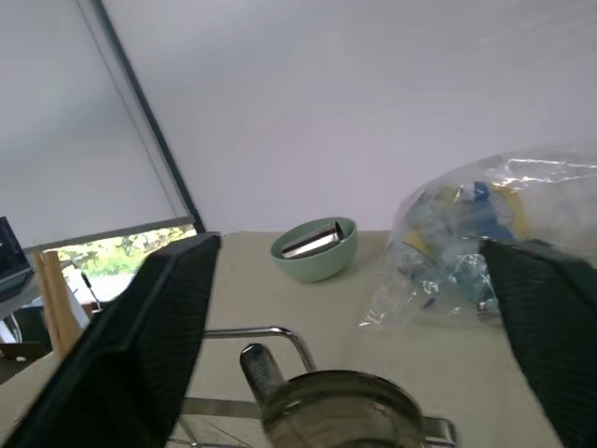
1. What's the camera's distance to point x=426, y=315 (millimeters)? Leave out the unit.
363
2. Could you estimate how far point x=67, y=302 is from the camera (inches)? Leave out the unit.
8.8
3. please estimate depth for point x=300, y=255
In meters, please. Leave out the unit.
0.526
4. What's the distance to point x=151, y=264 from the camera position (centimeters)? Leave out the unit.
7.5
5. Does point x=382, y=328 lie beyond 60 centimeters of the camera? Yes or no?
no
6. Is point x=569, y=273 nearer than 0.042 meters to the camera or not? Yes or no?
no
